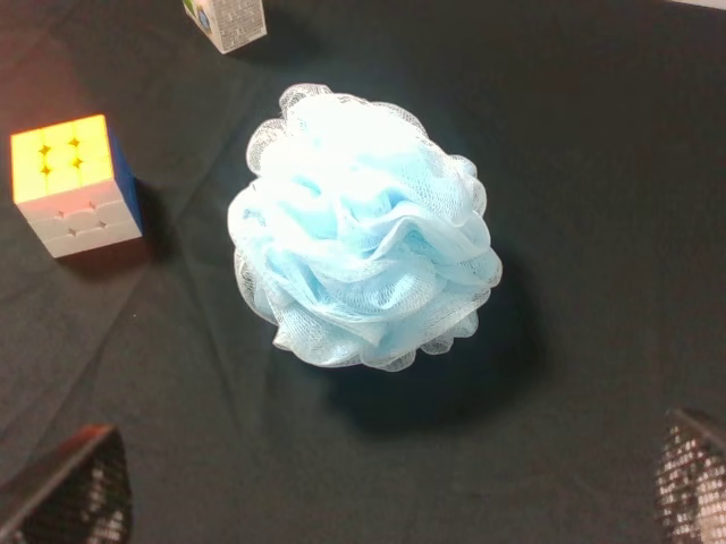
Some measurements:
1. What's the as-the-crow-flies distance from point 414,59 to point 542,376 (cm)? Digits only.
29.1
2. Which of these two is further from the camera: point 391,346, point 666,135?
point 666,135
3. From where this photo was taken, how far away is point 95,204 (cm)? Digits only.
42.4
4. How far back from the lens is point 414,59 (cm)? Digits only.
56.2
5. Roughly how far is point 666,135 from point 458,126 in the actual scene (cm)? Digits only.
15.1
